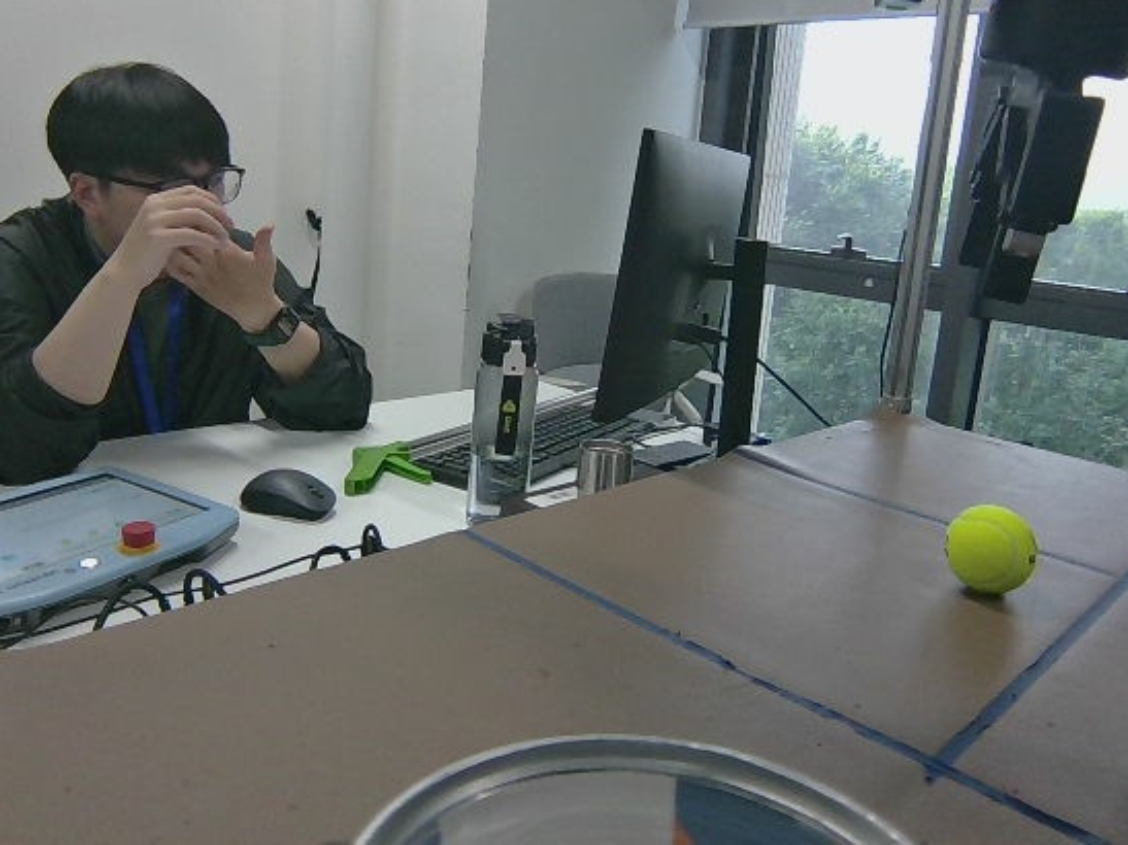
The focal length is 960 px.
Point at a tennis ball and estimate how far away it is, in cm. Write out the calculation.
Position in the image: (990, 541)
Edge pixels: (991, 505), (991, 592)
Span in pixels = 592 - 505 = 87 px
Real span ≈ 6.6 cm
Depth = focal length × real span / span in pixels = 960 × 6.6 / 87 = 72.8 cm
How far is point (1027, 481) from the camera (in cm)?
107.6
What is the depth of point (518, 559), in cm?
73.8
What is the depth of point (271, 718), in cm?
50.6
